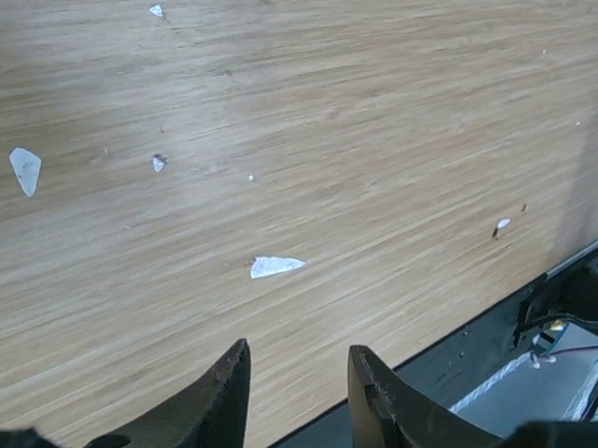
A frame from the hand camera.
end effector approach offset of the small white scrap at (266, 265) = 9.0cm
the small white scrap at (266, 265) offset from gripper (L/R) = left by 2.0cm
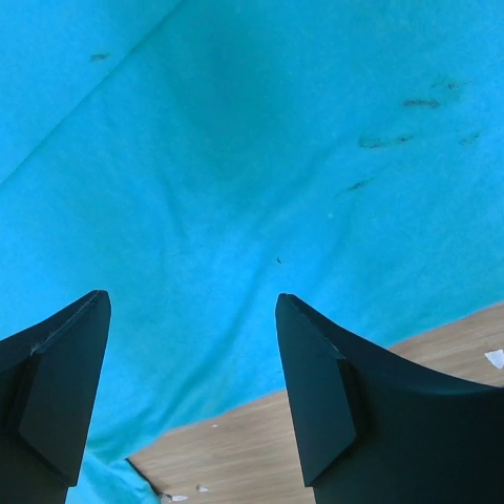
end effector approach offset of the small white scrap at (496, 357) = 2.2cm
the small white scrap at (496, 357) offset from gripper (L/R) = right by 17.3cm
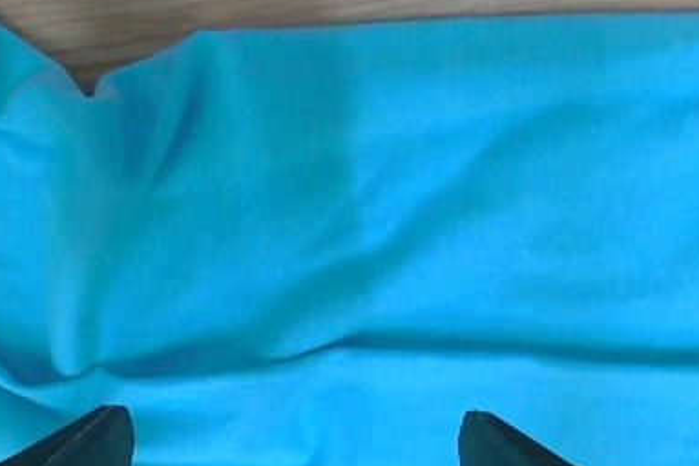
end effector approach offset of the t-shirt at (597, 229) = 7.7cm
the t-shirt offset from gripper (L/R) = right by 8.9cm
